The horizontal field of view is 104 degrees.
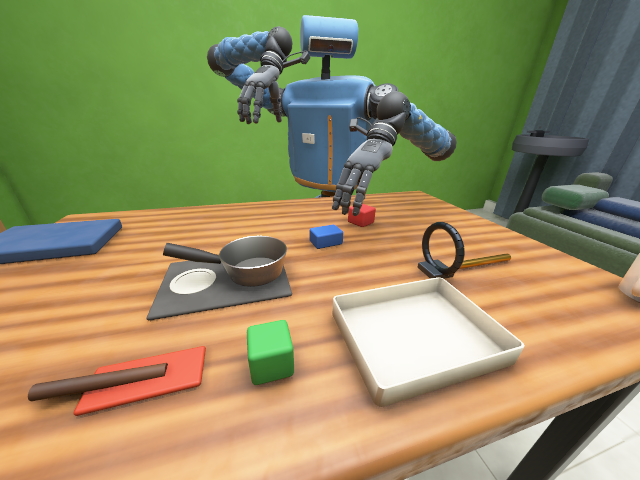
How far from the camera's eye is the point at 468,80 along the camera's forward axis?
231.8 centimetres

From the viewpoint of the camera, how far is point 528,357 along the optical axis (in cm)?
32.8

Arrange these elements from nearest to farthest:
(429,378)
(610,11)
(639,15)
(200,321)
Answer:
(429,378) < (200,321) < (639,15) < (610,11)

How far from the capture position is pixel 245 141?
6.598ft

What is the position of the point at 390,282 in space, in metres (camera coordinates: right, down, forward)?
(0.133, 0.080, 0.470)

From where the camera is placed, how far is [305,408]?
0.872ft

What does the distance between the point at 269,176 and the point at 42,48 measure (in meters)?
1.516

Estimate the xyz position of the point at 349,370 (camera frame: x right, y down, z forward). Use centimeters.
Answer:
(3.6, 16.1, 30.6)

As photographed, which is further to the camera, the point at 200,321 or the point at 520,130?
the point at 520,130

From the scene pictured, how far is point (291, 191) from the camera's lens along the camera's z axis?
2302 mm

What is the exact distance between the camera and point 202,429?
0.808ft

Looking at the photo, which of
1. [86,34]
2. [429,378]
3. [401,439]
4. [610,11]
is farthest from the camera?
[610,11]

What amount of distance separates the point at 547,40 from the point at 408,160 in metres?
1.633

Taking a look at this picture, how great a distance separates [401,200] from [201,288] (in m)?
0.748

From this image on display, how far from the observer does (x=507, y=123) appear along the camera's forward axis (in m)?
2.647

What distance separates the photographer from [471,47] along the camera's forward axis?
2.193 metres

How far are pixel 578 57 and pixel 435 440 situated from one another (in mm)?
3017

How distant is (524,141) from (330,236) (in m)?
2.216

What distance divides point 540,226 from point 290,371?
2072 millimetres

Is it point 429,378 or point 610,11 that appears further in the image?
point 610,11

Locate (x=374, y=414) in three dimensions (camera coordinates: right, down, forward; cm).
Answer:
(5.7, 18.4, 26.2)

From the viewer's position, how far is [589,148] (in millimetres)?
1945

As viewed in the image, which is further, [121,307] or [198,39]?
[198,39]
